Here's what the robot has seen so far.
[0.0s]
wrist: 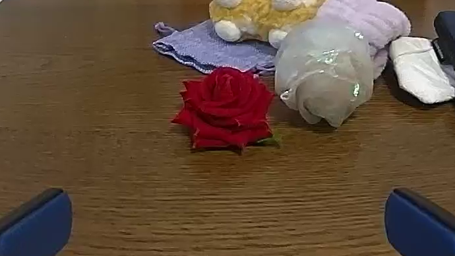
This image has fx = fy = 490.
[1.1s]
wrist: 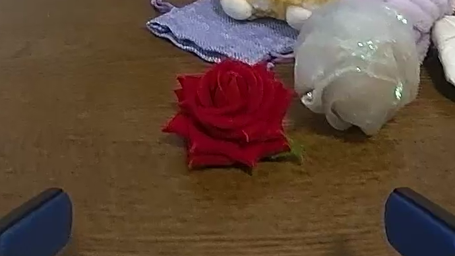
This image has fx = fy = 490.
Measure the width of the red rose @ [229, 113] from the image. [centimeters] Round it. 5 centimeters.
